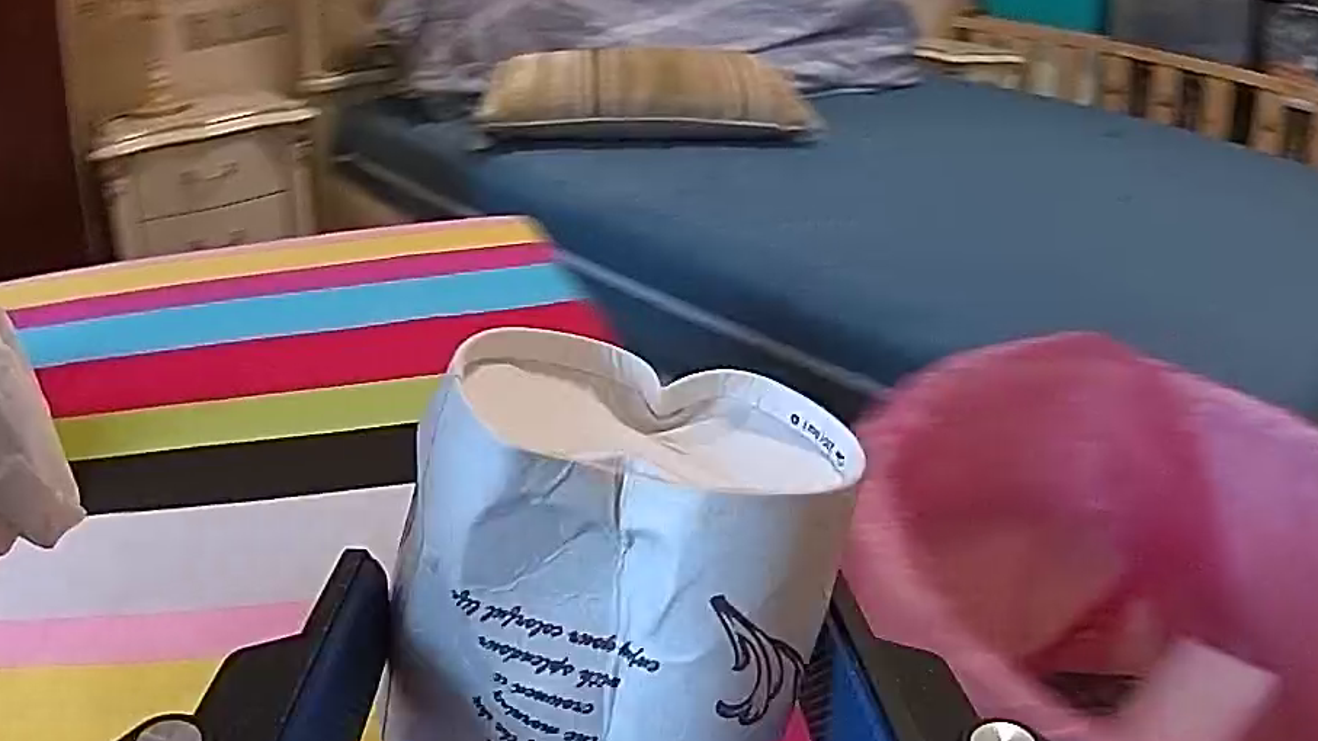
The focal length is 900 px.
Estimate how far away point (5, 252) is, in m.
0.791
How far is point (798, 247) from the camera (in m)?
0.918
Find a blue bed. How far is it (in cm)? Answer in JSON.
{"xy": [942, 236], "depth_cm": 96.0}
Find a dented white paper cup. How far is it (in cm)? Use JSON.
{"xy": [615, 613], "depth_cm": 9.0}
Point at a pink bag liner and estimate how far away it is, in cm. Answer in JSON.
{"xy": [1203, 555], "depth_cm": 30.5}
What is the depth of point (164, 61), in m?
1.810
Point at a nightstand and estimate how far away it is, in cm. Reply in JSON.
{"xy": [201, 177], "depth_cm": 163.6}
